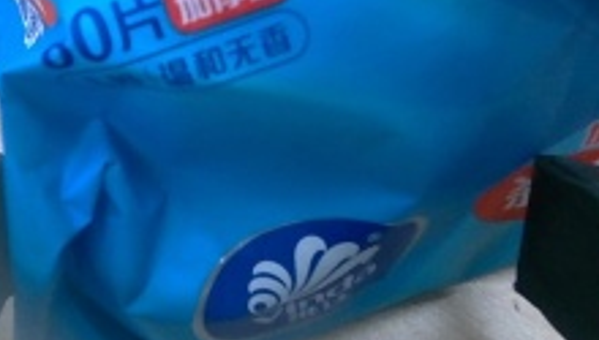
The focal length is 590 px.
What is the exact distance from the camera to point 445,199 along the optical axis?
8.6 centimetres

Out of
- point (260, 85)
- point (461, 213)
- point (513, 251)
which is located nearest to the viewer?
point (260, 85)

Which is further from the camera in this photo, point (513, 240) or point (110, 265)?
point (513, 240)

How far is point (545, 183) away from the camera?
0.087 metres

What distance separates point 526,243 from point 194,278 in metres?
0.049

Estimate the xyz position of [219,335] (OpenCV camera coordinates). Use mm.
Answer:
(-12, 24, 87)

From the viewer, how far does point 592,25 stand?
90 millimetres

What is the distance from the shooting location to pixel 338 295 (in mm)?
89

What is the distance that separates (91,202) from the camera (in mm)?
72

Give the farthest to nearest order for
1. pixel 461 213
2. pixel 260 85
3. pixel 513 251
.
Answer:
1. pixel 513 251
2. pixel 461 213
3. pixel 260 85

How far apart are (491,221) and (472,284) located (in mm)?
32

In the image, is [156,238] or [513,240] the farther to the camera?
[513,240]

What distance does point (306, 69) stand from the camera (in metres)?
0.068

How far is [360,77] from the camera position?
0.070 metres

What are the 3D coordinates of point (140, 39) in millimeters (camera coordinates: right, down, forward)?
(-18, -15, 64)

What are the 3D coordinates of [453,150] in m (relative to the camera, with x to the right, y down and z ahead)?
(0.019, -0.003, 0.080)

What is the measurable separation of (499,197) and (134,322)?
0.185 feet

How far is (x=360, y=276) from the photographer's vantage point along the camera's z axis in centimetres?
8.8

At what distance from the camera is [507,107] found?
0.085 meters

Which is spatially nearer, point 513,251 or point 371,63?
point 371,63

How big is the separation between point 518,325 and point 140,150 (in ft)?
0.284
